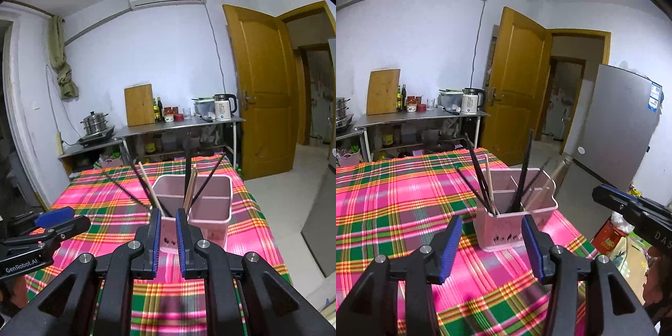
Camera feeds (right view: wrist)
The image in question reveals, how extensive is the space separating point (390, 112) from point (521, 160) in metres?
1.753

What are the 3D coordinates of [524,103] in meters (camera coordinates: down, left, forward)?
(-0.768, -0.260, 1.781)

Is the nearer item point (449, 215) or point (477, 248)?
point (477, 248)

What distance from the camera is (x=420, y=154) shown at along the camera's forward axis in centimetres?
134.8

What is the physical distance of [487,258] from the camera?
0.911ft

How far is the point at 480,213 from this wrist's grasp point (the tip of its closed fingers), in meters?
0.179

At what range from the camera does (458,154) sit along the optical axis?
25.45 inches

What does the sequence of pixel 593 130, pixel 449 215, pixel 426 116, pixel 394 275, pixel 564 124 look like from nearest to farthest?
pixel 394 275 → pixel 449 215 → pixel 593 130 → pixel 426 116 → pixel 564 124

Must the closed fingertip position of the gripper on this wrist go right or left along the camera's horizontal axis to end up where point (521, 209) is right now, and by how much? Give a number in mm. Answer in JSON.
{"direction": "right", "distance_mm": 45}

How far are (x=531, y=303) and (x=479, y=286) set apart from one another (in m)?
0.099

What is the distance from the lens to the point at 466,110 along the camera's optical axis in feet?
4.256

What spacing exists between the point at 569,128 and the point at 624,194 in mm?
3035

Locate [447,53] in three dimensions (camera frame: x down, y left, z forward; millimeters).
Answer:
(-1200, 546, 1255)

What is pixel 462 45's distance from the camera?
129.1cm

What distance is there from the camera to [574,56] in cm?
226.1

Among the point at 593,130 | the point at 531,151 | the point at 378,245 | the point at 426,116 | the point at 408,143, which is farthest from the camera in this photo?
the point at 531,151

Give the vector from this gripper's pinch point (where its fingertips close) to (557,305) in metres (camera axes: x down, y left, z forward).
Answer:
(0.007, -0.032, -0.088)

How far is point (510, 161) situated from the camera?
212.0cm

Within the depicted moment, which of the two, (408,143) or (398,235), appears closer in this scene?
(398,235)

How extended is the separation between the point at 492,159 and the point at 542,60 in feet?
5.521

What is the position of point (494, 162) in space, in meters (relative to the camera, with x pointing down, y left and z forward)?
(-0.024, 0.039, 0.641)

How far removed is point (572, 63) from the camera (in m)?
2.445

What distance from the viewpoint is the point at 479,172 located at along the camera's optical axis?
0.234 metres

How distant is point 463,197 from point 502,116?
4.606ft

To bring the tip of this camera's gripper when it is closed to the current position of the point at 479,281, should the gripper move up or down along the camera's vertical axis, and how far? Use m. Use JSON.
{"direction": "down", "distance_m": 0.160}

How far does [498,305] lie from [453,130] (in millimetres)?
1599
